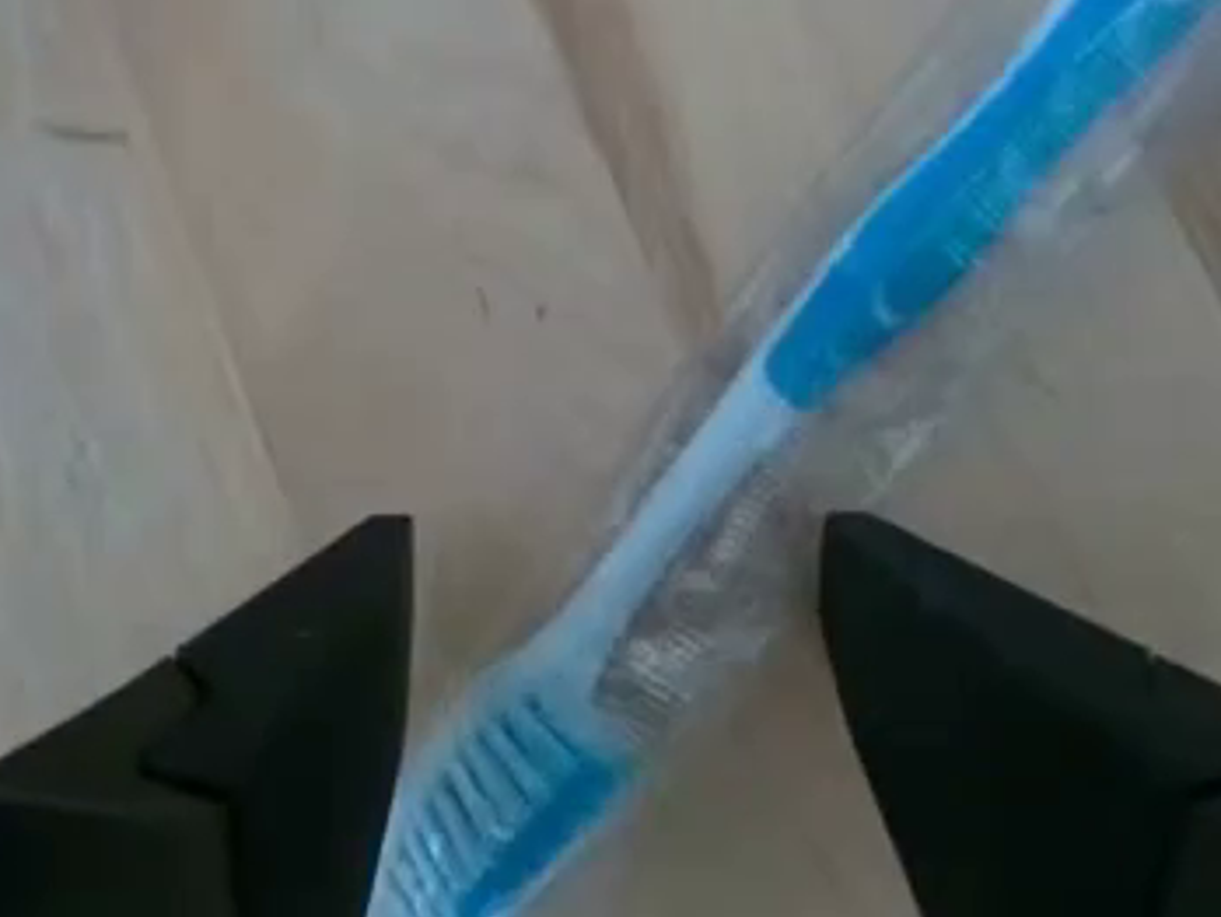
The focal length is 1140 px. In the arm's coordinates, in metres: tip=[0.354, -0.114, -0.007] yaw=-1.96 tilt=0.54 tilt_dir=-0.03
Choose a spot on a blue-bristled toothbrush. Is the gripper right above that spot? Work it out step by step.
Blue-bristled toothbrush: at (519, 778)
Where the gripper would land: (614, 552)
Error right in the image ≈ -0.010 m
Error up in the image ≈ -0.021 m
Image right, in the arm's axes = (cos(yaw), sin(yaw)) = (cos(-1.96), sin(-1.96)) = (-0.379, -0.925)
Image up, in the arm's axes = (-sin(yaw), cos(yaw)) = (0.925, -0.379)
Move = error right × image right + error up × image up = -0.010 × (-0.379, -0.925) + (-0.021) × (0.925, -0.379) = (-0.016, 0.017) m
Goal = tip + move = (0.354, -0.114) + (-0.016, 0.017) = (0.338, -0.097) m
Distance to move = √((-0.016)² + 0.017²) = 0.023 m
Lined up (within 0.02 m)? 0.023 ≥ 0.02, so no
